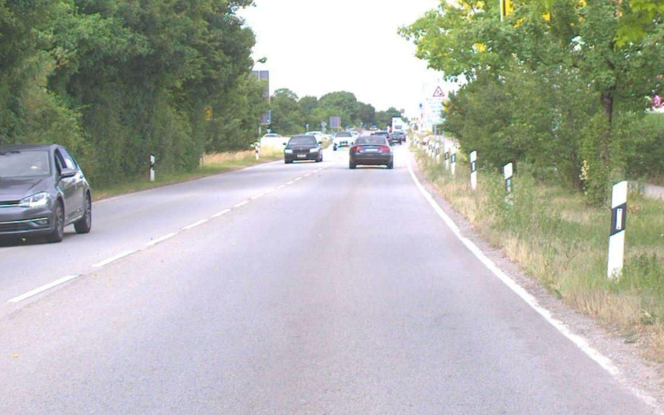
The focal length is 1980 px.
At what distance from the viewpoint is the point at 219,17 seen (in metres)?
68.6

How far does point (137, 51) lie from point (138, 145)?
740 centimetres

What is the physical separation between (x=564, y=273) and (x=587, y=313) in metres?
2.74

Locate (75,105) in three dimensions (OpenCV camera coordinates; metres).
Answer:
(-6.40, -2.54, 49.48)

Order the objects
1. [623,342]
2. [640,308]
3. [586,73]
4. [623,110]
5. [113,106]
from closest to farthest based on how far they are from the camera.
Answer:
[623,342] → [640,308] → [623,110] → [586,73] → [113,106]

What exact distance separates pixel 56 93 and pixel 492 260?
2810 centimetres

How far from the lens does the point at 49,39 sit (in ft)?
145

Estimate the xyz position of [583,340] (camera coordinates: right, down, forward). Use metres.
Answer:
(1.77, 0.92, 13.96)

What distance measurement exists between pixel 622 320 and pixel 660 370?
2.76 m

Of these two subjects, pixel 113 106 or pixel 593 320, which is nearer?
pixel 593 320

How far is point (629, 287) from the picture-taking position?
16526 millimetres

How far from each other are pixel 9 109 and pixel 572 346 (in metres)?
29.9

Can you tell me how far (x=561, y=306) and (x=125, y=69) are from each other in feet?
131

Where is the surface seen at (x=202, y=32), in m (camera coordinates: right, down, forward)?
(-4.32, -5.78, 65.96)

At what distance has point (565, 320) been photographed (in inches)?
608

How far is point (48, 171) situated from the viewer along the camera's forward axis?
29.6m

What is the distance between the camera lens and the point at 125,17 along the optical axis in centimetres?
5266

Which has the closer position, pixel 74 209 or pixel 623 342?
pixel 623 342

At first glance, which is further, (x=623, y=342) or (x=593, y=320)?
(x=593, y=320)

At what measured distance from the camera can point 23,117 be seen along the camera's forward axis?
146 feet

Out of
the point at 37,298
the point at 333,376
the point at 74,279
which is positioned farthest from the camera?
the point at 74,279

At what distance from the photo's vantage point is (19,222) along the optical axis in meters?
28.8

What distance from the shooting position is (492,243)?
25.7m
